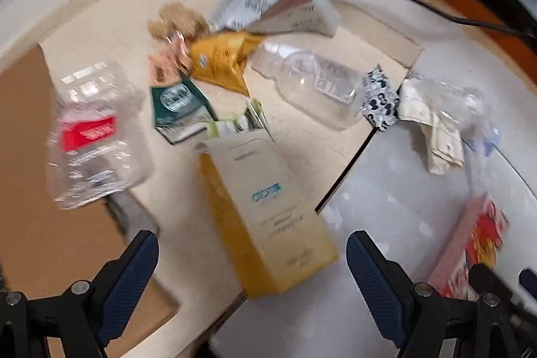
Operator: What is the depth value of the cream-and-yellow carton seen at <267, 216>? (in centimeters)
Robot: 16.6
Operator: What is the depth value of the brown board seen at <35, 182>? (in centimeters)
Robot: 21.0
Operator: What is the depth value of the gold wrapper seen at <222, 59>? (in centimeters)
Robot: 22.7
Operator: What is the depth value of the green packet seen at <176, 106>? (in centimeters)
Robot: 21.1
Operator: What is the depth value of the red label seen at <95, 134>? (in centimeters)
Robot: 21.0
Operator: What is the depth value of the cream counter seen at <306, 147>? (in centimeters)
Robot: 23.4
